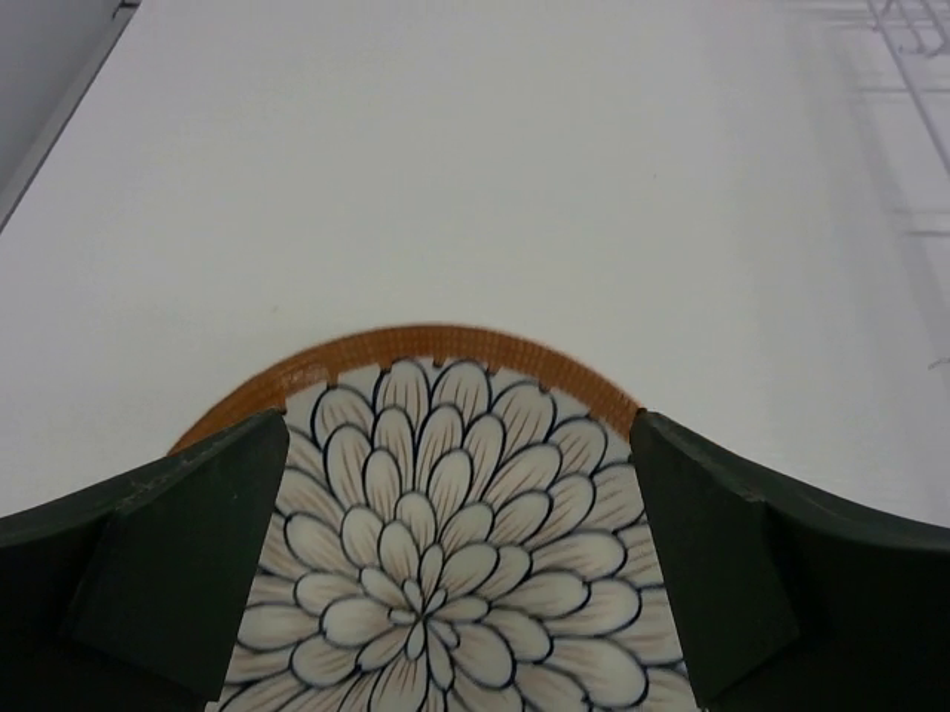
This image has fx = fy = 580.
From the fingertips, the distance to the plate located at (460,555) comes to 0.079 meters.
